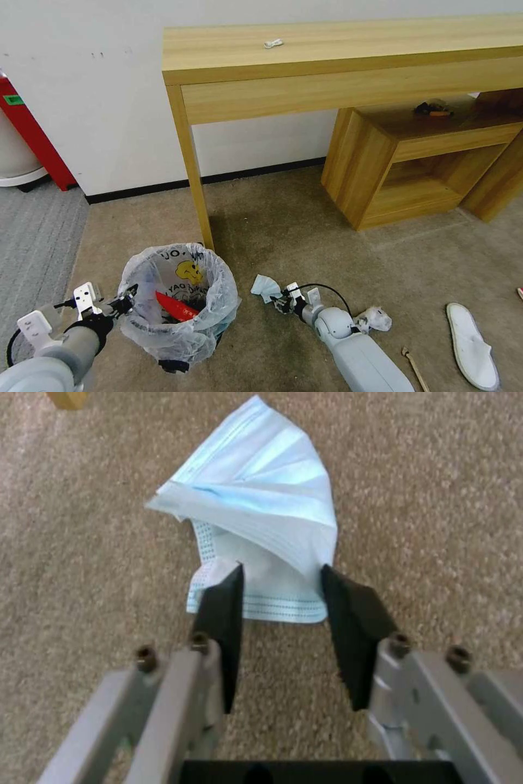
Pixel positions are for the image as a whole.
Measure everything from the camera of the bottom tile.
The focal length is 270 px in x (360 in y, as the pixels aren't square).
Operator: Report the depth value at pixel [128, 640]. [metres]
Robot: 0.168 metres
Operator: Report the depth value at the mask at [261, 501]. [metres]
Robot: 0.147 metres
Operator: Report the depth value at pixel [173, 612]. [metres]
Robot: 0.169 metres
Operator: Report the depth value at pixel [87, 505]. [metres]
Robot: 0.210 metres
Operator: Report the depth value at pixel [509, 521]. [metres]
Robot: 0.146 metres
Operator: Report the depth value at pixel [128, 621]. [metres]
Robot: 0.173 metres
